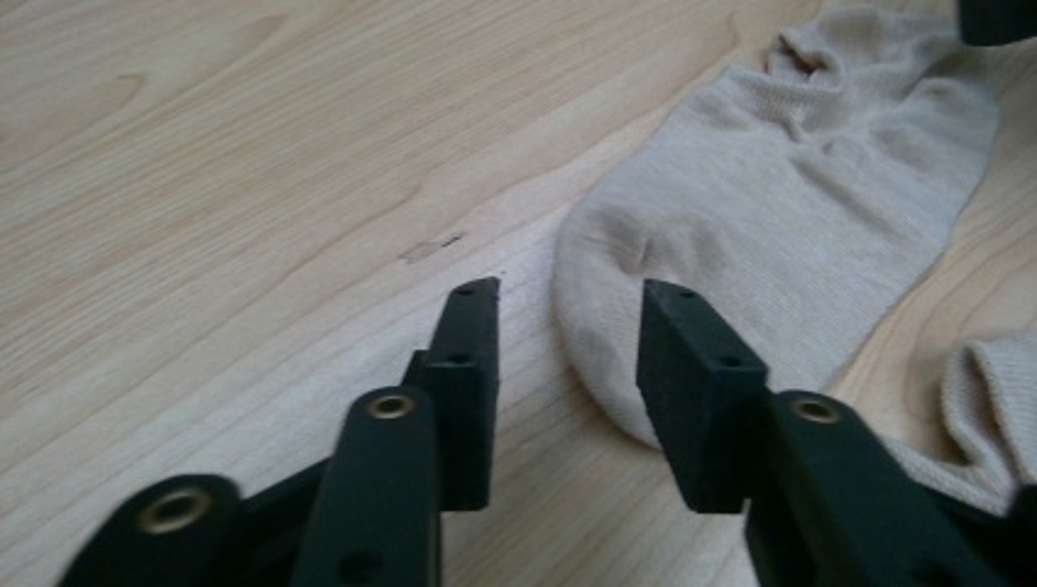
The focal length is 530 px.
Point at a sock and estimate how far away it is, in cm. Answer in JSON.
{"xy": [783, 204], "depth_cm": 15.6}
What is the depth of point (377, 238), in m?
0.148
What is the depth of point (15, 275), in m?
0.140
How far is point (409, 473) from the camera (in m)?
0.058
